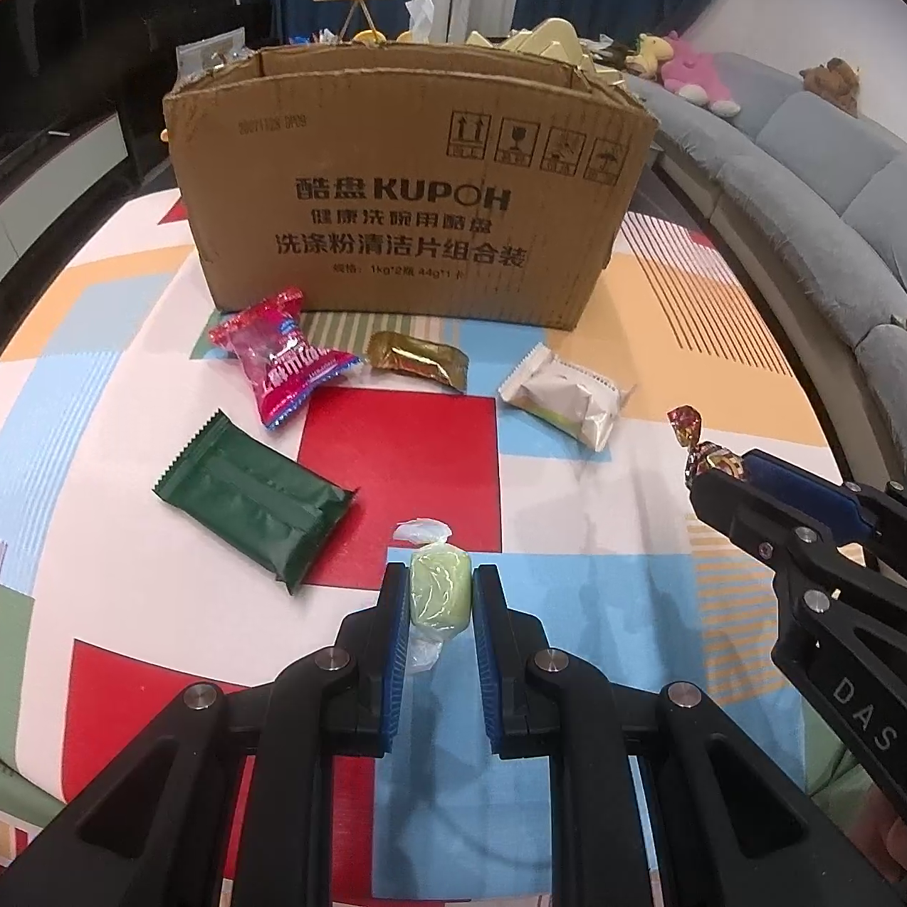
A vertical line sweeps across the photo from left to right. Which does it reach last, the gold packet located at (418, 359) or the pink packet located at (281, 357)? Answer: the gold packet
In the image, which direction should the white packet located at (563, 395) be nudged to increase its distance from the green packet located at (250, 497), right or left? Answer: right
If the image were flipped horizontally, which would be further left, the pale green wrapped candy located at (438, 586) or the green packet located at (250, 497)? Answer: the pale green wrapped candy
From the camera's view, which side of the gold packet located at (418, 359) should I push, left or right, to slide it away from the white packet located at (563, 395)? Answer: right
If a depth image from this camera shows near things brighter, would the pale green wrapped candy located at (438, 586) appear brighter than the gold packet located at (418, 359)? Answer: yes
Stretching a string straight from the camera to each, which of the pink packet located at (281, 357) or the pale green wrapped candy located at (438, 586) needs less string? Answer: the pale green wrapped candy
